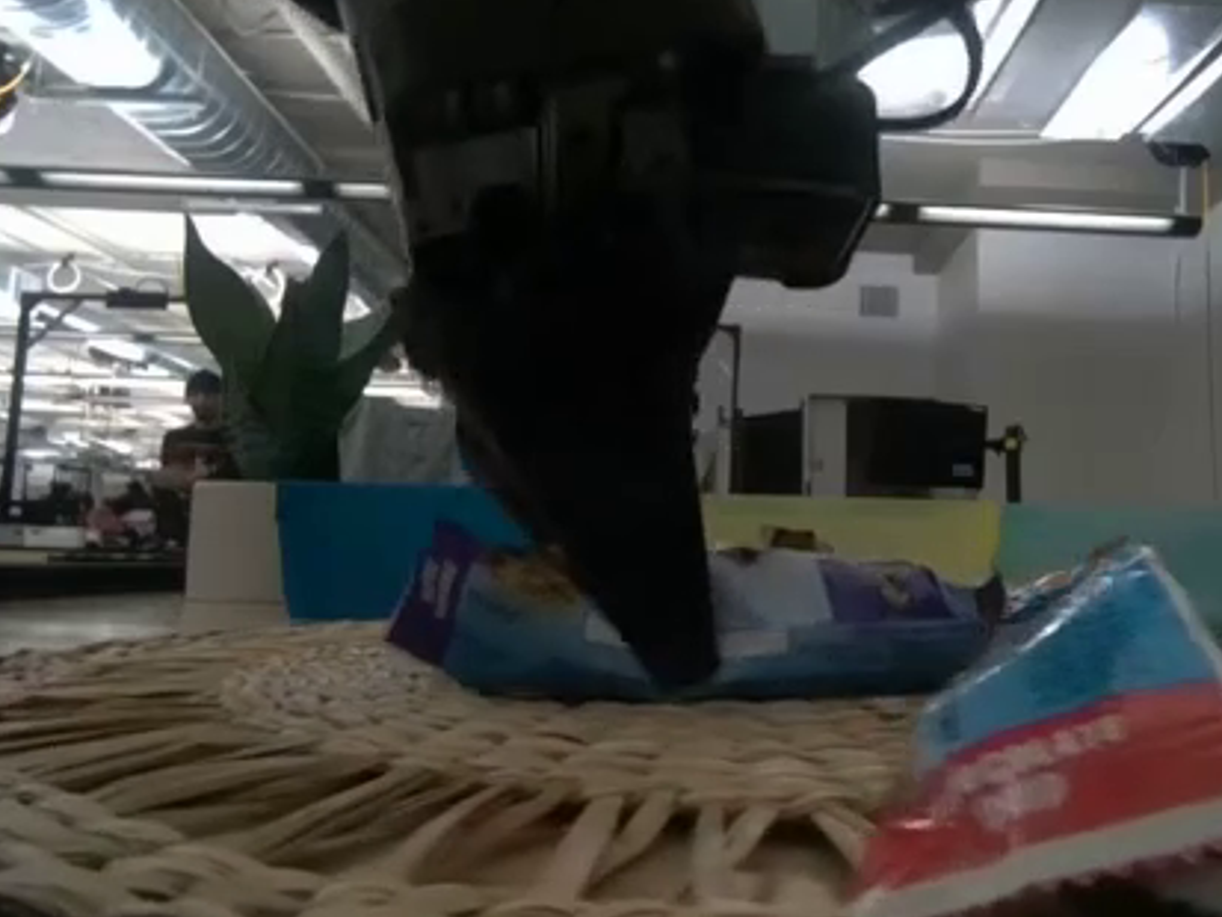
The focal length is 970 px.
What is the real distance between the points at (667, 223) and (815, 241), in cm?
6.7
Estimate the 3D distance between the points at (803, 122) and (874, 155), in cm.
1.8
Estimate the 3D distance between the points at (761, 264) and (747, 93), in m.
0.101
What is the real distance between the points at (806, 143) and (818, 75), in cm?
1.9
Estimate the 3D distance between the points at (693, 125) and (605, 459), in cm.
7.7
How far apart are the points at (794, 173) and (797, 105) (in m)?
0.018
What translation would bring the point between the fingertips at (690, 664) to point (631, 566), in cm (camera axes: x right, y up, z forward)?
-1.1, 2.1, -1.2
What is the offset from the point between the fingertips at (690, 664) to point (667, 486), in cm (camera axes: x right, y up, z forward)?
-0.4, 3.7, -1.0
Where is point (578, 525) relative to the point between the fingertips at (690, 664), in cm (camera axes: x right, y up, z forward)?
-2.1, 2.9, -1.4
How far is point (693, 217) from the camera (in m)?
0.230
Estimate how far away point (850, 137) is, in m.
0.217
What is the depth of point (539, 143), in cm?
16.3
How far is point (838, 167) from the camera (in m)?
0.214
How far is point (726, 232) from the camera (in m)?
0.236
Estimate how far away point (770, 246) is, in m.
0.242
